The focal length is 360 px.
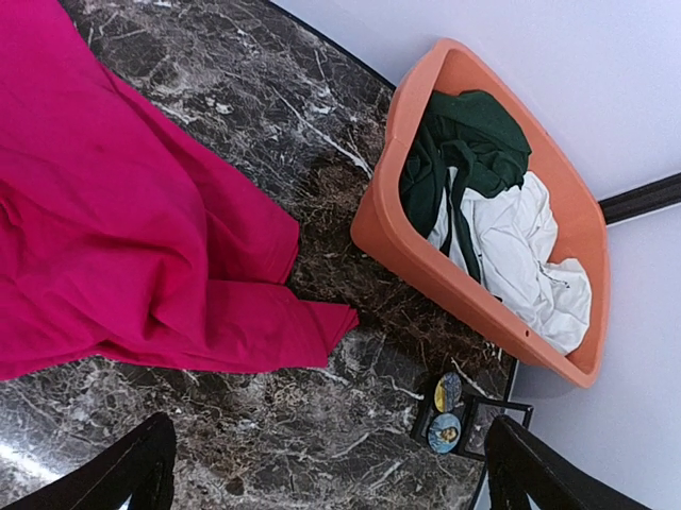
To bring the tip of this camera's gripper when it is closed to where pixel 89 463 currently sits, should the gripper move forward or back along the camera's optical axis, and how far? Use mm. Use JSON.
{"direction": "back", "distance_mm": 33}

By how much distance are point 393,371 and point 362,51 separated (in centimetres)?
38.3

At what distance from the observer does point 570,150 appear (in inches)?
16.41

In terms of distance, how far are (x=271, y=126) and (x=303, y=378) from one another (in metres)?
0.233

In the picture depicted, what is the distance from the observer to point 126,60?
274 millimetres

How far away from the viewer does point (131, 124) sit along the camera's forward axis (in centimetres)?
24.4

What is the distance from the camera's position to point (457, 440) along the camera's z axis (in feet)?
1.106

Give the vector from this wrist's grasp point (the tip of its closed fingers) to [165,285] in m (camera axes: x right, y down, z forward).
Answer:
(-0.110, -0.032, 0.131)

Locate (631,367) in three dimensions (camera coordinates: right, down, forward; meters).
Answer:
(0.378, 0.140, 0.335)

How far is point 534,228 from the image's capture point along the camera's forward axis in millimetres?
463

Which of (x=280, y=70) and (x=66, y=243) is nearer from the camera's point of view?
(x=66, y=243)

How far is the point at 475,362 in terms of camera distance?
0.393m

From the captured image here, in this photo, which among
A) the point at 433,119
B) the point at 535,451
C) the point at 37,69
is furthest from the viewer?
the point at 433,119

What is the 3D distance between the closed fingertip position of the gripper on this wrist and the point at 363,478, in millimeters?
259

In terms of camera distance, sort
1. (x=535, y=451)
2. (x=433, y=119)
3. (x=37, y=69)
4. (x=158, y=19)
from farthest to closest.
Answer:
(x=433, y=119) > (x=158, y=19) > (x=37, y=69) > (x=535, y=451)

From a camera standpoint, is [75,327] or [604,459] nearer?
[75,327]

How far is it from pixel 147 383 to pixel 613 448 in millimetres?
493

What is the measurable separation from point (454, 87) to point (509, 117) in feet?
0.248

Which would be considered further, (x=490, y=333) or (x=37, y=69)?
(x=490, y=333)

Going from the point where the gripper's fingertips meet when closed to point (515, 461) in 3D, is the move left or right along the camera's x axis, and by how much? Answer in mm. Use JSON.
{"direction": "right", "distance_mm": 47}

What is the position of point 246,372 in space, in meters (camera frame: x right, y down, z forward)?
(-0.064, 0.089, 0.263)

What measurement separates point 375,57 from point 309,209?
0.788ft

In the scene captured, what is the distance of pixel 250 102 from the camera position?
0.327 meters

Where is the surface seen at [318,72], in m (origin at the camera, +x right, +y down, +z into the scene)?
(-0.013, -0.206, 0.375)

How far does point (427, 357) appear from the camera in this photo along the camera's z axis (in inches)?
14.19

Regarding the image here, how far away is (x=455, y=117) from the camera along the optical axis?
377 millimetres

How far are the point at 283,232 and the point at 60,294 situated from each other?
0.177 meters
